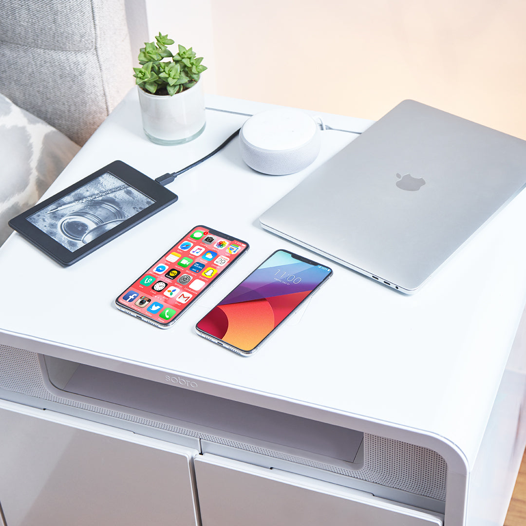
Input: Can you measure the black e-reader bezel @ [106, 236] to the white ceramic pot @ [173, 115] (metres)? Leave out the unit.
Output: 0.191
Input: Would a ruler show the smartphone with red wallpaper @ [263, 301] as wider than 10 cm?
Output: no
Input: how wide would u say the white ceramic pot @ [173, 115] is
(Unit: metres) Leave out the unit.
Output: 0.078
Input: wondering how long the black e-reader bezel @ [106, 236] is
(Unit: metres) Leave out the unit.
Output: 0.169
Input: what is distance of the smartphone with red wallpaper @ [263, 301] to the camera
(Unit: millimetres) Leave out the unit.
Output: 1075
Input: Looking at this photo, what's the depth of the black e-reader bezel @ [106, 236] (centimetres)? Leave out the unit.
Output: 115.0
